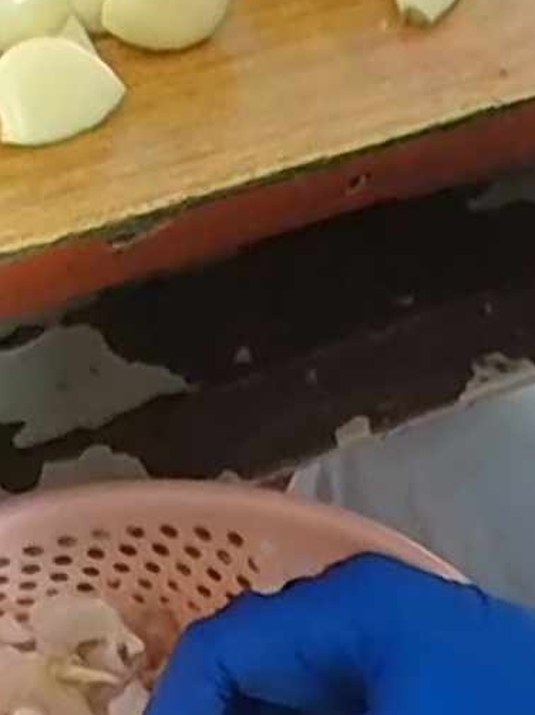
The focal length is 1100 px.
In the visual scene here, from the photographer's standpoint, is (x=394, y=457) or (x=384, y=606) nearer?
(x=384, y=606)

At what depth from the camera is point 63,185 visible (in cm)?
20.9

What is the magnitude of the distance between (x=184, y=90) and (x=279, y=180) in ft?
0.111

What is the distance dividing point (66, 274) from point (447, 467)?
25.4 centimetres

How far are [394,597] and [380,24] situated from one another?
14.5cm

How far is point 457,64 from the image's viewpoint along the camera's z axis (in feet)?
0.766

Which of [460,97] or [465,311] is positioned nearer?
[460,97]

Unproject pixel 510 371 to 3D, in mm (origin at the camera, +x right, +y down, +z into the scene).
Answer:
(83, 5, 391)

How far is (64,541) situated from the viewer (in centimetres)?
33.7

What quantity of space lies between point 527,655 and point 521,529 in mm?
126

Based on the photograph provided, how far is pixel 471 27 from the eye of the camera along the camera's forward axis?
24.4 cm

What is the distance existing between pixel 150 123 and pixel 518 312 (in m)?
0.216

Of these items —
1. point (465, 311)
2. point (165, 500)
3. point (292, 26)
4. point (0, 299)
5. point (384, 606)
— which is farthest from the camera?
point (465, 311)

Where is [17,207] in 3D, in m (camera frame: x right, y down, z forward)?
(-0.047, -0.028, 0.204)

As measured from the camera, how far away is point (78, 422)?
370 mm

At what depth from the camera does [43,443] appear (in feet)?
1.182

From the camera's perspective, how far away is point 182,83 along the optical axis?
0.232 meters

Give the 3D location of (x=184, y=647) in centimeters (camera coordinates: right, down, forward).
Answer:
(-2.2, 7.7, 28.7)

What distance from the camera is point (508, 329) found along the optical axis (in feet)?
1.312

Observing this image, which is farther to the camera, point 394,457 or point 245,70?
point 394,457

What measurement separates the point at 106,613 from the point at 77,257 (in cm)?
18.8

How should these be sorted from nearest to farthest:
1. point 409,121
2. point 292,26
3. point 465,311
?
1. point 409,121
2. point 292,26
3. point 465,311

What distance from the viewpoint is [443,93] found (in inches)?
8.97
